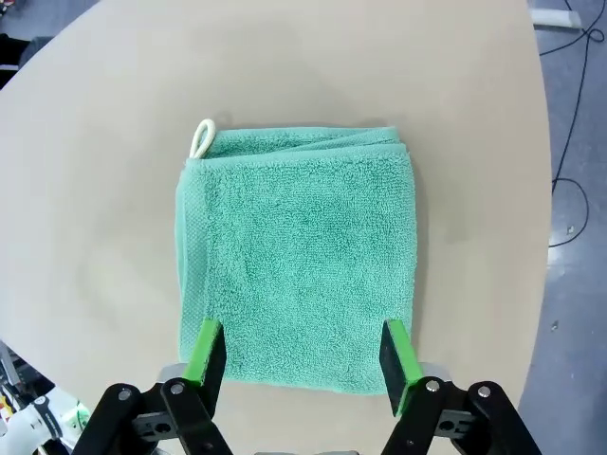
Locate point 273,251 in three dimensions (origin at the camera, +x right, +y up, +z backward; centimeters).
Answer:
(-2.1, -1.1, -22.8)

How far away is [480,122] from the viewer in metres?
0.188

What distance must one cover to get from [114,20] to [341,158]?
1.016 feet

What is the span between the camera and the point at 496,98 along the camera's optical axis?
7.10 inches

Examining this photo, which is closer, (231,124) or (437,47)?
(437,47)

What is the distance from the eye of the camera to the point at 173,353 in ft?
1.086

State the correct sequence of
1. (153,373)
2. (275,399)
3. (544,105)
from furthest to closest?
(153,373) → (275,399) → (544,105)

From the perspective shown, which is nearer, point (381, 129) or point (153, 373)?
point (381, 129)

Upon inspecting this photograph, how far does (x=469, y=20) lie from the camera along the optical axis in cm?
17.5

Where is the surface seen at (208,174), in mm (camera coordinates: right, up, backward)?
(-70, 43, -240)

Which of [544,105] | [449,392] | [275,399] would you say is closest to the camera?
[449,392]

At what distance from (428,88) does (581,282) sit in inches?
43.81

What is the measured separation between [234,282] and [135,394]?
0.494 ft

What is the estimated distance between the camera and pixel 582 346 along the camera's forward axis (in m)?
0.899

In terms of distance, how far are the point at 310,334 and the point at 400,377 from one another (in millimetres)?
126

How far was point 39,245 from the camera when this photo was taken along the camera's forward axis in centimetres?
41.8

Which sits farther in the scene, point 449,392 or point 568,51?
point 568,51

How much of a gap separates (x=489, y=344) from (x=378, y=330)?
0.085 meters

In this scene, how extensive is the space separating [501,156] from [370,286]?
0.385 ft

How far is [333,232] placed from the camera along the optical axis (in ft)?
0.695

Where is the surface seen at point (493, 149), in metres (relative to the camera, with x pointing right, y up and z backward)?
(0.118, 0.054, -0.188)

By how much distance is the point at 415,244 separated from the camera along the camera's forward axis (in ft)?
0.661

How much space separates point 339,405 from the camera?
266mm
